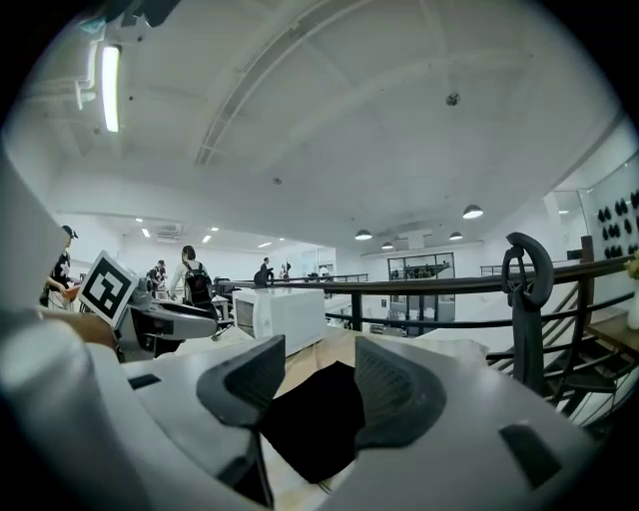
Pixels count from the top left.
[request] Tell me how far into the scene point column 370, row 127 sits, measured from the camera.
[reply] 199.3 cm.
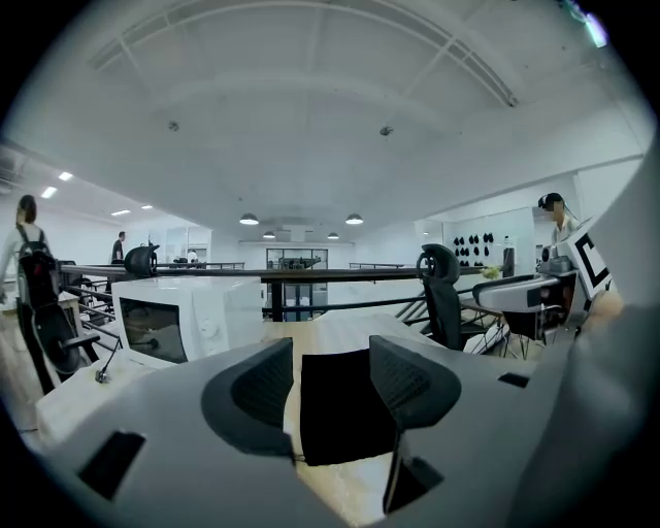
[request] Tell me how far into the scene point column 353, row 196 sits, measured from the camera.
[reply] 465.7 cm.
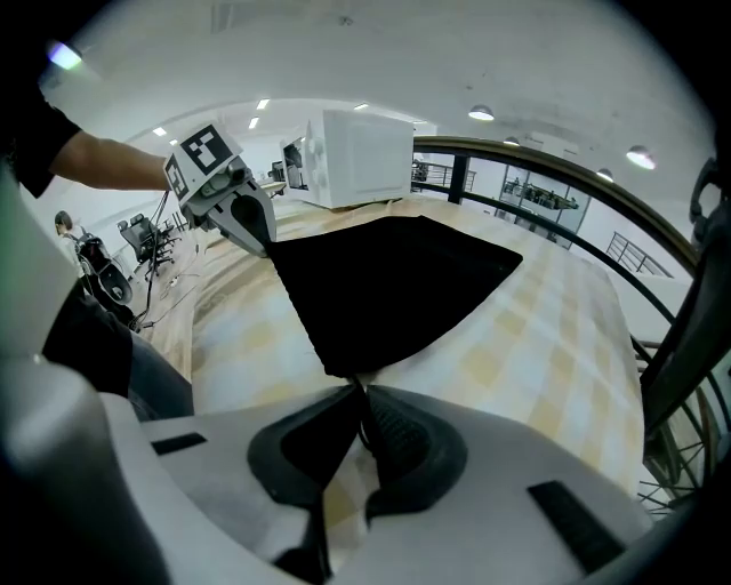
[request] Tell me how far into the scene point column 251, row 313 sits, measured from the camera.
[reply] 16.3 cm.
